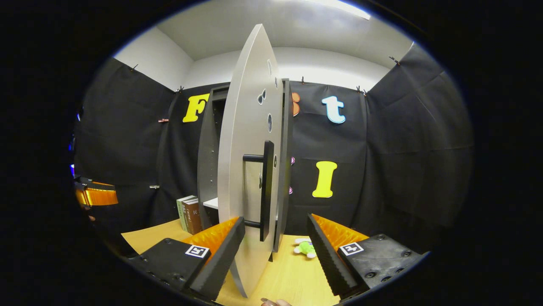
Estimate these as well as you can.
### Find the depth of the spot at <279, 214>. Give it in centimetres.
The camera is 43.0 cm from the spot at <279, 214>.

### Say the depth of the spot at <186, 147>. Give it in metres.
It's roughly 0.906 m from the lens.

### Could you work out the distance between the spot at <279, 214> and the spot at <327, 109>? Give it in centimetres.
That's roughly 85.6 cm.

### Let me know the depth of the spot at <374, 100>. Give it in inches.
The depth is 28.5 in.

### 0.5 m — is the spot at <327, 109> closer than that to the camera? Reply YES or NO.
NO

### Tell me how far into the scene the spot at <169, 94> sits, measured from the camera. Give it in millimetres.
901 mm from the camera.

